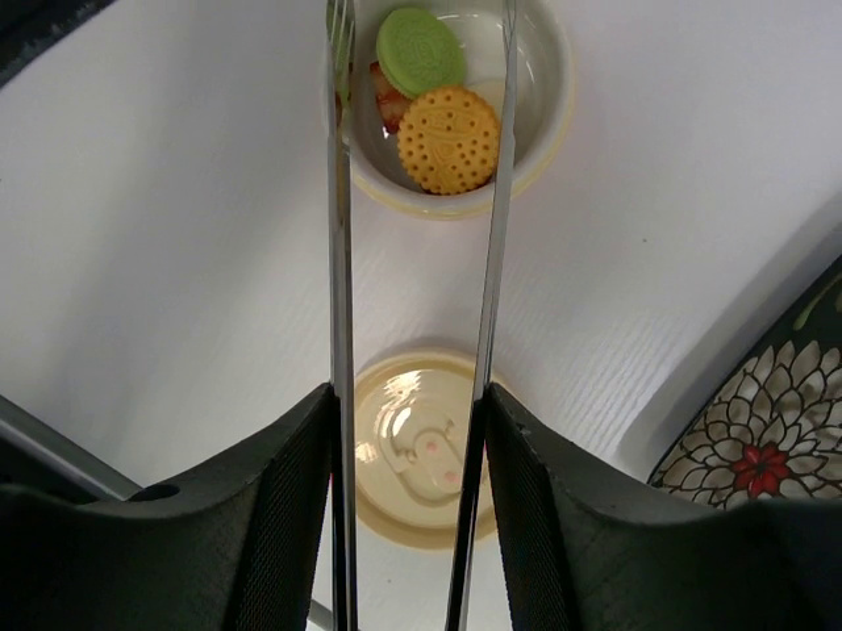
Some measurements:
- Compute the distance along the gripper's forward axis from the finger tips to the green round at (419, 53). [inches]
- around 6.4in
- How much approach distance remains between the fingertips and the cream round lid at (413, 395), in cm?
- around 7.5cm
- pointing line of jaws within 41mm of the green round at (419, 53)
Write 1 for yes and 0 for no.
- 1
